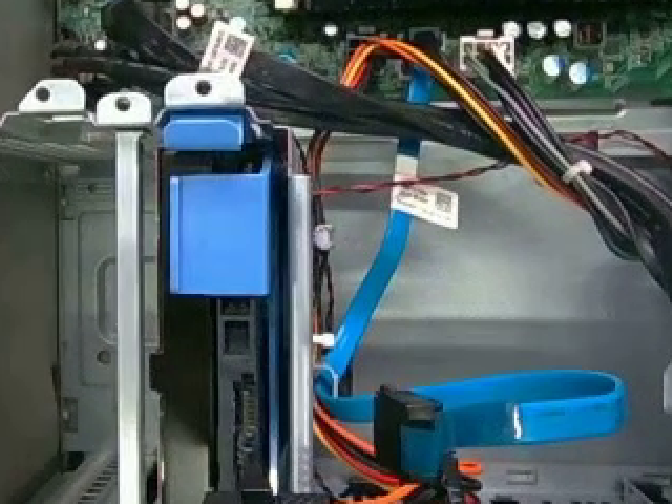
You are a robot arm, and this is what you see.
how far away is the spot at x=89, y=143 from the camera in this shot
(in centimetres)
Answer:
22.0cm.
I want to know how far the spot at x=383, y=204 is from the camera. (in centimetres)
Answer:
33.5cm.
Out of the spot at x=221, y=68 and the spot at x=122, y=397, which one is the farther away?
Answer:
The spot at x=221, y=68.
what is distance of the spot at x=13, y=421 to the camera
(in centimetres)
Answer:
26.6cm.
